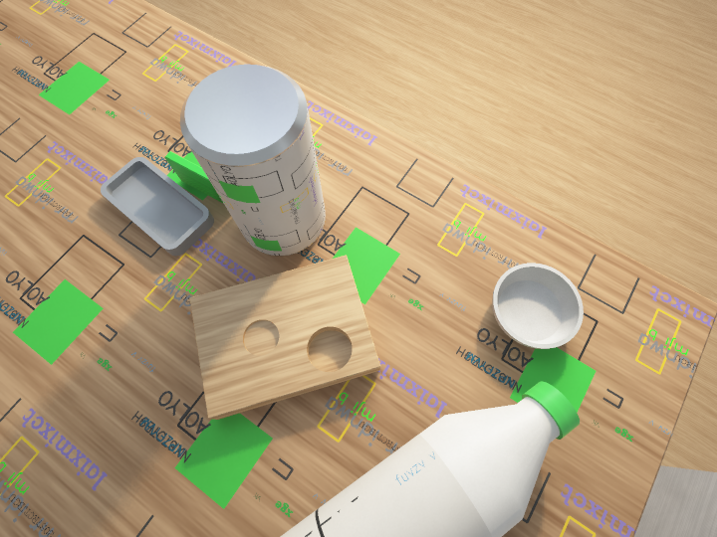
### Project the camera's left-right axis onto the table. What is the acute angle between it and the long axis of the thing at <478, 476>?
34°

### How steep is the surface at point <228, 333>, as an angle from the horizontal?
0°

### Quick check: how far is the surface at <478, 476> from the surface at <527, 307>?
13.2 centimeters

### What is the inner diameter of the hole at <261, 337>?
2.4 centimeters

